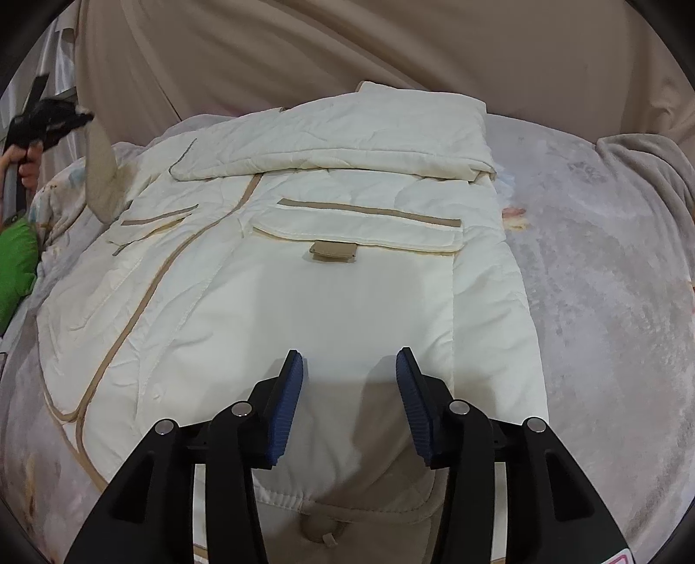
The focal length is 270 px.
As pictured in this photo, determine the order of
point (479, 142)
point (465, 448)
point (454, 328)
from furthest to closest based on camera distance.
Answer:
point (479, 142)
point (454, 328)
point (465, 448)

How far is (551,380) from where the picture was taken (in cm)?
11.0

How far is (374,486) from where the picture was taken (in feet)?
0.281

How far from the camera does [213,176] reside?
269 millimetres

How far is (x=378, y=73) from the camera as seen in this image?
1.072 feet

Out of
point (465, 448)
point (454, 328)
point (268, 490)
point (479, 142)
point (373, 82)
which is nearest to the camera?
point (465, 448)

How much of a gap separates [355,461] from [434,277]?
9.9 centimetres

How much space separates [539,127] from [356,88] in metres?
0.319

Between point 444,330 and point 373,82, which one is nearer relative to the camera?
point 444,330

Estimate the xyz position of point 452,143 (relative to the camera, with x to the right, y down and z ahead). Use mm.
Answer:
(97, -139, 208)

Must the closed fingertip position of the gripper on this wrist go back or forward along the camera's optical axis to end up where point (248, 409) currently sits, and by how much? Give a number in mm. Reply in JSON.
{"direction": "back", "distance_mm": 59}

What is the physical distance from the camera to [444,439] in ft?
0.208

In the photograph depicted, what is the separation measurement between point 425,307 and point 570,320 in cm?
10.7

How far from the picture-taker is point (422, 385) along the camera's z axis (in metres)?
0.086

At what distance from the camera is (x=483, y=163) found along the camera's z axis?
19.2 cm

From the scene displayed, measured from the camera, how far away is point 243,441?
6.2 centimetres

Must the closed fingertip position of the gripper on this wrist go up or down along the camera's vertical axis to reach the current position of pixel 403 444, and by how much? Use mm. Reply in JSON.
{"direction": "down", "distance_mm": 24}

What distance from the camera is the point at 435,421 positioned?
0.225 feet

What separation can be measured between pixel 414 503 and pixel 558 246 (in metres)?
0.211

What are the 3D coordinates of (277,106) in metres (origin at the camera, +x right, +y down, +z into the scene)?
(-0.138, -0.362, 0.418)

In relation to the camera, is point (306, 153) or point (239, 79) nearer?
point (306, 153)

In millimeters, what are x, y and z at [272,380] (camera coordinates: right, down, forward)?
(-27, 32, 90)

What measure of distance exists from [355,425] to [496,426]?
0.057m

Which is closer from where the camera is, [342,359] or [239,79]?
[342,359]

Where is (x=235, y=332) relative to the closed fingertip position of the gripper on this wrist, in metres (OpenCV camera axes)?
(-0.062, -0.015, 0.005)

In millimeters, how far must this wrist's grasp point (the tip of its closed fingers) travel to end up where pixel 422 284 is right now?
56

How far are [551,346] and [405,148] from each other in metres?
0.193
